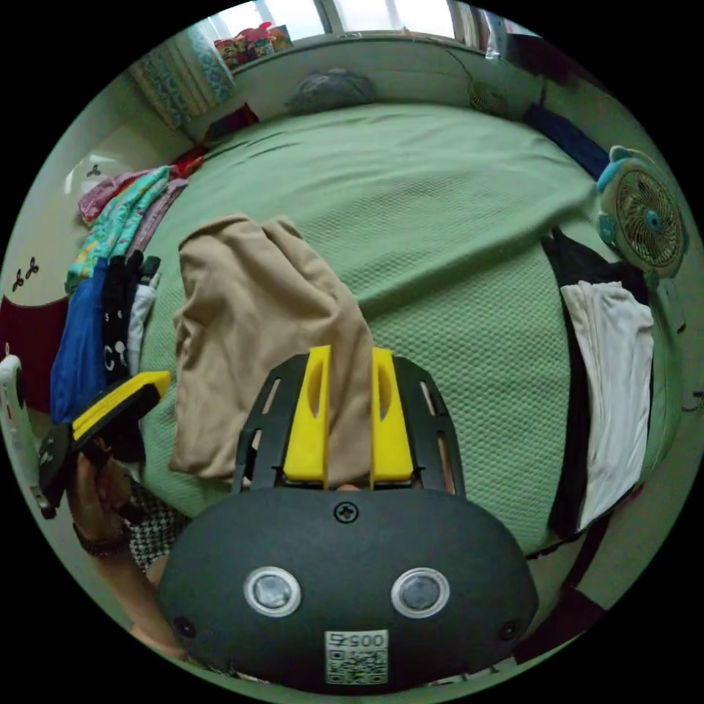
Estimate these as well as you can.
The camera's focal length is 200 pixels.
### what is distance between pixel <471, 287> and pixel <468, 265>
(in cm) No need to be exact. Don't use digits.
Three centimetres.

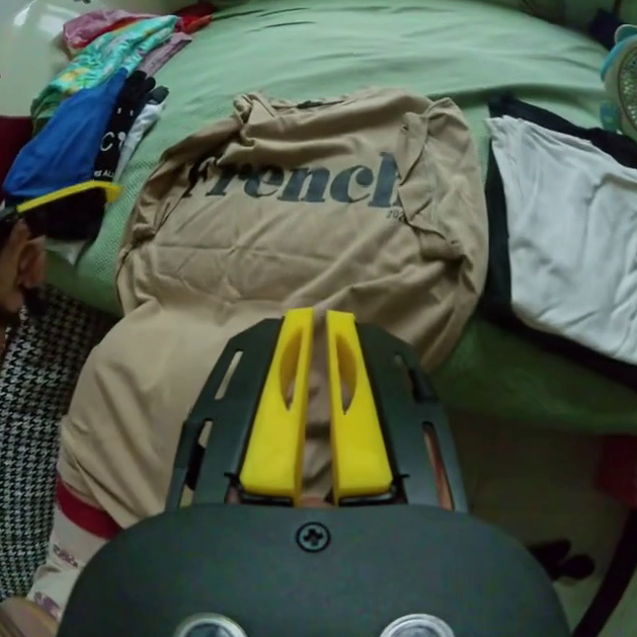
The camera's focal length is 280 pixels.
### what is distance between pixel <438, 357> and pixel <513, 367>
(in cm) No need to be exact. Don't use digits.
Eleven centimetres.

